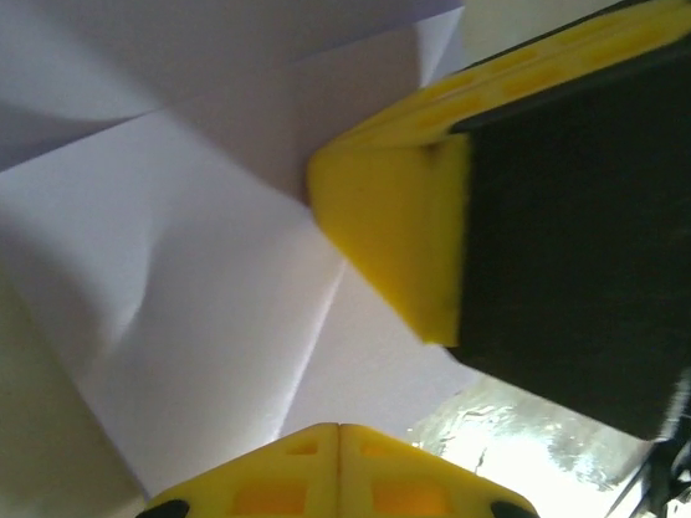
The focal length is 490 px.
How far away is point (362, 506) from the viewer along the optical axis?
0.06 metres

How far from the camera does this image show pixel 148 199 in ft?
0.26

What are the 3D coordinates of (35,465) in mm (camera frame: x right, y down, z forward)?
(-51, 34, 77)

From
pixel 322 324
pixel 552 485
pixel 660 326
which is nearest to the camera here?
pixel 660 326

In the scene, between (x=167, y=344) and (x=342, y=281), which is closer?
(x=167, y=344)

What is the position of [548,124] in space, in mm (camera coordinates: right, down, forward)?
(23, -15, 55)

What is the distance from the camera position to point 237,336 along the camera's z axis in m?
0.10

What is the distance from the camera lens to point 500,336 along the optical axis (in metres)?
0.07

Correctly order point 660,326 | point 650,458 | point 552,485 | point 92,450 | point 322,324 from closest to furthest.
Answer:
point 660,326 < point 92,450 < point 322,324 < point 552,485 < point 650,458

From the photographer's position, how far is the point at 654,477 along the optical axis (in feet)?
0.90

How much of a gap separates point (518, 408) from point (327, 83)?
0.421ft

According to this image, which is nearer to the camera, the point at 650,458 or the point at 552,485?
the point at 552,485

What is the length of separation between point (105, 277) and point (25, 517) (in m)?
0.04

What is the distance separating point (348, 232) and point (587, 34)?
0.05 metres

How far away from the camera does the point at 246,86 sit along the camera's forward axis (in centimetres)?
8.4

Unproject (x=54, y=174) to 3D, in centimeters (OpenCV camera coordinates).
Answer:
(-4.2, -1.2, 7.0)

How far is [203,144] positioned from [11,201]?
0.03 metres

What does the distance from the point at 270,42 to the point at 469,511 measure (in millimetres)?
79

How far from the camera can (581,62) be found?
0.220 feet

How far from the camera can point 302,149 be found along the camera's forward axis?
0.09 meters

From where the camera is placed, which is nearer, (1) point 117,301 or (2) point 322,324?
(1) point 117,301

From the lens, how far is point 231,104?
8.3cm
